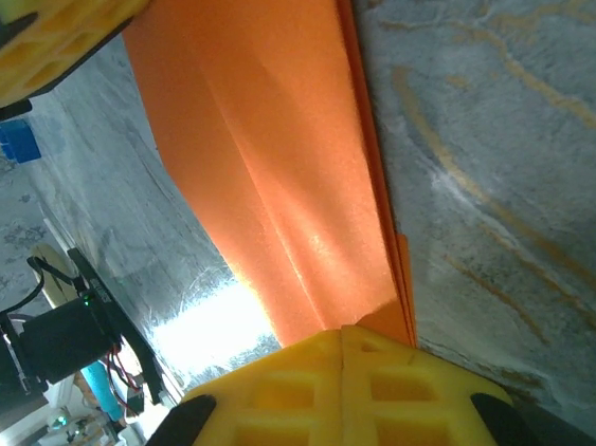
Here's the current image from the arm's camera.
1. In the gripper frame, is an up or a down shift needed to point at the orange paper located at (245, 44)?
In the tool frame, pointing straight at the orange paper located at (245, 44) requires the gripper to move up.
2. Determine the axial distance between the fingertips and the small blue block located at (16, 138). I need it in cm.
Roughly 28.8 centimeters ahead of the tips.
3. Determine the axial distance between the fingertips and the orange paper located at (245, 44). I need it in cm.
Roughly 1.7 centimeters ahead of the tips.
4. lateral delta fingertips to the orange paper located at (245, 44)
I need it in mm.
Probably 20 millimeters to the left.
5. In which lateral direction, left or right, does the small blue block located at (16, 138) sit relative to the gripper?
Hmm, left.
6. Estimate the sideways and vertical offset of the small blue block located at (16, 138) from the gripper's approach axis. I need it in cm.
It's 29.3 centimeters to the left and 4.2 centimeters down.
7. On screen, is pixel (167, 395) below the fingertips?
Yes.
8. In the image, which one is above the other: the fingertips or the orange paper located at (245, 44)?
In the image, the orange paper located at (245, 44) is above the fingertips.
